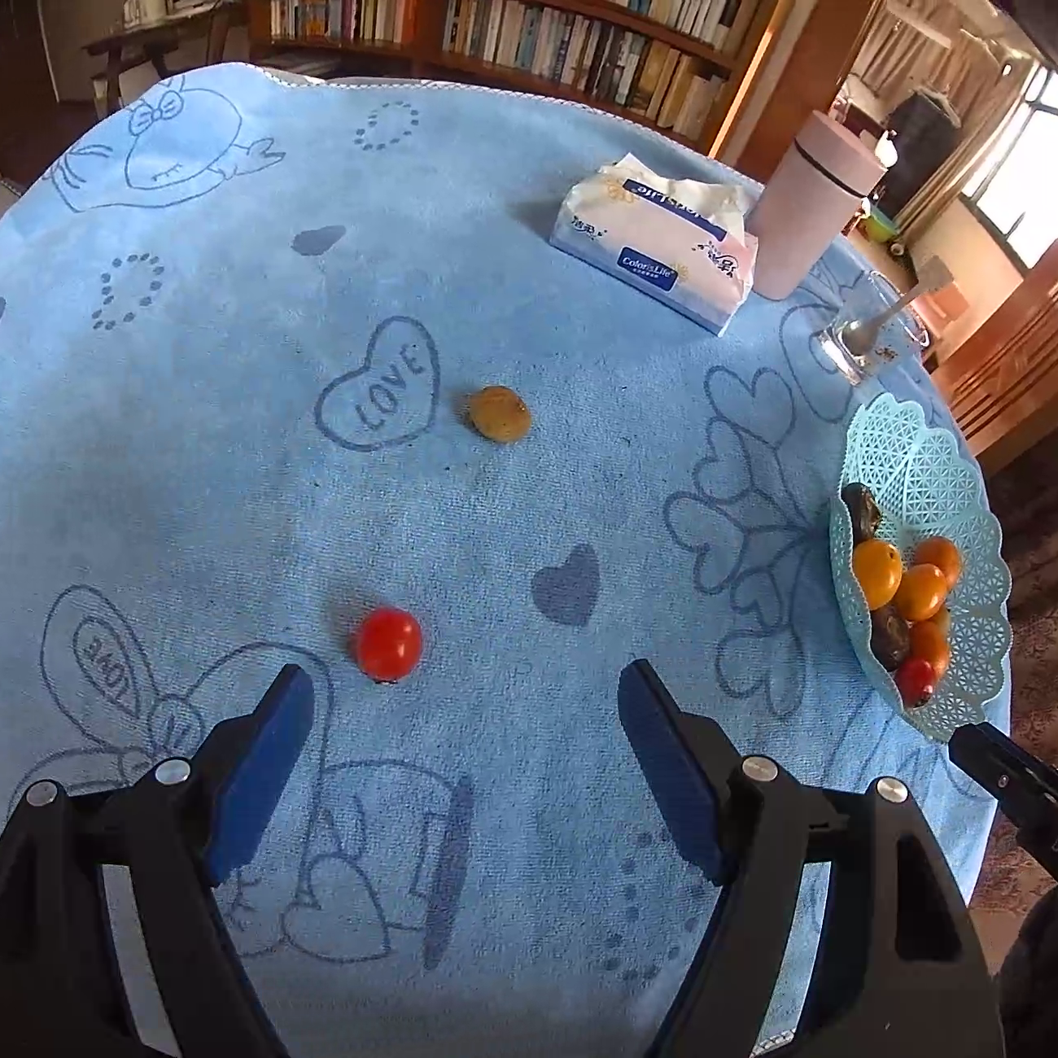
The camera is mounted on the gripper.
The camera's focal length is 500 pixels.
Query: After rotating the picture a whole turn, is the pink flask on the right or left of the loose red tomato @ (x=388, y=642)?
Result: right
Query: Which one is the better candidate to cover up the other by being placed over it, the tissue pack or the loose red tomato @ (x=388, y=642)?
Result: the tissue pack
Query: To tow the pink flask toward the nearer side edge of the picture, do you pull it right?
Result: yes
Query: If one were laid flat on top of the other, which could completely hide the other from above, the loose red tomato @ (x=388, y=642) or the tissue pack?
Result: the tissue pack
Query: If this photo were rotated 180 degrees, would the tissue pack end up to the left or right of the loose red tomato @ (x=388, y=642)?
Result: left
